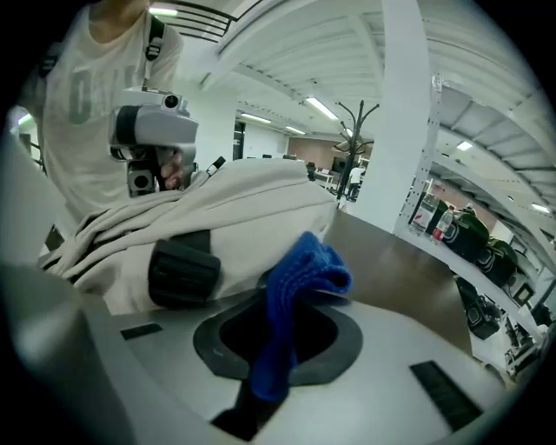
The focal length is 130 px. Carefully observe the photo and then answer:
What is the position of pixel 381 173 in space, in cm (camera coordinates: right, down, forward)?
(44.9, -22.4, 48.2)

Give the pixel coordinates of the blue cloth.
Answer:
(300, 283)

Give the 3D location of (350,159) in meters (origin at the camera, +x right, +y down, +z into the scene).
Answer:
(0.499, -0.462, 0.830)

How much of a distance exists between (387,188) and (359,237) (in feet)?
1.071

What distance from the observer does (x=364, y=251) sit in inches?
12.49

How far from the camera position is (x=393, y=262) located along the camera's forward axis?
0.936 feet

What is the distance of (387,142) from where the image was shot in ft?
1.386

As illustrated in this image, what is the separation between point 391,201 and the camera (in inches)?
19.16

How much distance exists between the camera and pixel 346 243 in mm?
340

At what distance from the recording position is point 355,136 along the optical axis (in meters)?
0.735

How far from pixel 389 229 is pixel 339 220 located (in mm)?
308

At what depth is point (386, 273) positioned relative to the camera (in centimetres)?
25.0

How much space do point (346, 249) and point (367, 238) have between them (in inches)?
5.00

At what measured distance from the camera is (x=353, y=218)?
499 millimetres
